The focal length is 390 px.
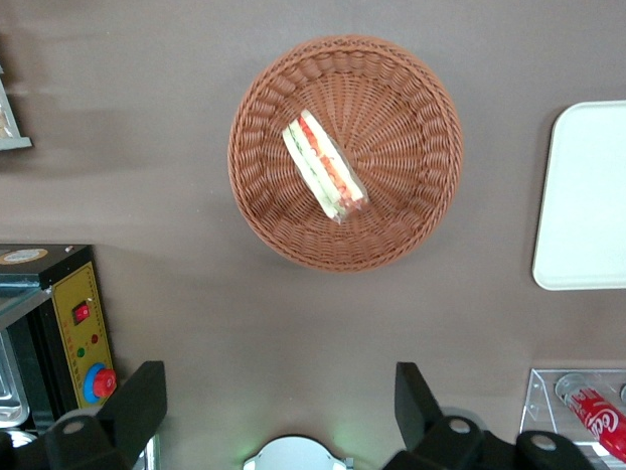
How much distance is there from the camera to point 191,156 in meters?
0.550

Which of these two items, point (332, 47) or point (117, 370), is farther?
point (117, 370)

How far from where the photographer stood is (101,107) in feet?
1.749

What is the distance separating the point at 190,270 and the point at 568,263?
22.46 inches

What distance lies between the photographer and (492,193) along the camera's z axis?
0.551 meters

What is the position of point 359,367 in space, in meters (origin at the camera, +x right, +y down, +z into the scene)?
(0.078, 0.222, 0.646)

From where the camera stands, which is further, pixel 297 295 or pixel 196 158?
pixel 297 295

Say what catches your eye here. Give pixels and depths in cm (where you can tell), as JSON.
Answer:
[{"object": "triangular pale-bread sandwich", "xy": [324, 165], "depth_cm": 45.4}, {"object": "round reddish-brown wicker basket", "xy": [346, 152]}]

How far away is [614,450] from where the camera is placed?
532 millimetres

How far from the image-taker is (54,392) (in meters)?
0.521

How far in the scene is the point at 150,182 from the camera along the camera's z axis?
563 mm

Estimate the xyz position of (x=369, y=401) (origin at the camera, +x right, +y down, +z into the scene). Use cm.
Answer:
(9.8, 28.7, 66.6)

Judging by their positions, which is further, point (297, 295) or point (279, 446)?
point (279, 446)

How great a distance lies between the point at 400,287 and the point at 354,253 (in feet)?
0.348

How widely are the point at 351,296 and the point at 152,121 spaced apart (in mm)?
384

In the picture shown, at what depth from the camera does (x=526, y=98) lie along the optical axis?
1.678ft

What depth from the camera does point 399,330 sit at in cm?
62.2

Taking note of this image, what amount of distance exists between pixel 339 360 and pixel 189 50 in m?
0.510
